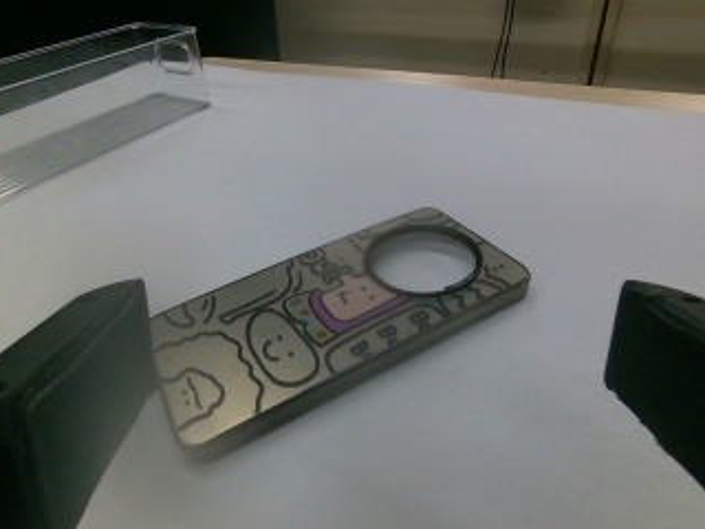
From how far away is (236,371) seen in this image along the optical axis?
0.19m

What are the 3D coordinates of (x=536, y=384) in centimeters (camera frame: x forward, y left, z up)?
(18.6, -7.0, -4.6)

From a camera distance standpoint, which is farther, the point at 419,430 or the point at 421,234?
the point at 421,234

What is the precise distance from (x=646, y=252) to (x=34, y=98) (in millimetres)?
412

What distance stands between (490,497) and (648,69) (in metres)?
1.49

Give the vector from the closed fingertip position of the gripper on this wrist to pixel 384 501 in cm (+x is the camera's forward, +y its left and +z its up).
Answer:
(4.2, -0.6, -6.8)

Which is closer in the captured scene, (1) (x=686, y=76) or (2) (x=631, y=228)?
(2) (x=631, y=228)

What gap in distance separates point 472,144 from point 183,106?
0.893 ft

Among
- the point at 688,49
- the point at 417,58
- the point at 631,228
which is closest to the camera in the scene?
the point at 631,228

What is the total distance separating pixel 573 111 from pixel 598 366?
0.27m

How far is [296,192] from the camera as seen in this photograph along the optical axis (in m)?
0.32

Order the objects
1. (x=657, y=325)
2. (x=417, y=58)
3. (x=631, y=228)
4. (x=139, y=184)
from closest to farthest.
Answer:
(x=657, y=325), (x=631, y=228), (x=139, y=184), (x=417, y=58)

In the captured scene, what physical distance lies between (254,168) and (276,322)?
182 millimetres

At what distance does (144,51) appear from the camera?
401mm

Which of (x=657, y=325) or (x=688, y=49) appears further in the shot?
(x=688, y=49)

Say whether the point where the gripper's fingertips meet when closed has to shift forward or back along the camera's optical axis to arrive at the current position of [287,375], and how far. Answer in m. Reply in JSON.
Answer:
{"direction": "forward", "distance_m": 0.072}

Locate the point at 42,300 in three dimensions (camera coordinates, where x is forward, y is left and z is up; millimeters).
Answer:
(249, 167, -20)

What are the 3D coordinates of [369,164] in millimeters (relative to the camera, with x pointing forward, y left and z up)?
(346, -11, 72)

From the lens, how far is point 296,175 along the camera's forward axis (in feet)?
1.12

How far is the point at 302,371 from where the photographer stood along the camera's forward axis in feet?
0.61

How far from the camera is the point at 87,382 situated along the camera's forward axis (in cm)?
6.7

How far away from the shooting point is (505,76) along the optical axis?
1453 mm

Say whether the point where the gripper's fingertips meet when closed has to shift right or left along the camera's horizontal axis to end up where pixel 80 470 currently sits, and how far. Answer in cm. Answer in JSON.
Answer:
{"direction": "left", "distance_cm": 4.3}

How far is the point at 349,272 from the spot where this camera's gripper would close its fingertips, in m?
0.12

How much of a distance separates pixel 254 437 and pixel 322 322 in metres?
0.05

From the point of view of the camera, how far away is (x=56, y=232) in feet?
1.00

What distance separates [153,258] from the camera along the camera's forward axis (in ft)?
0.89
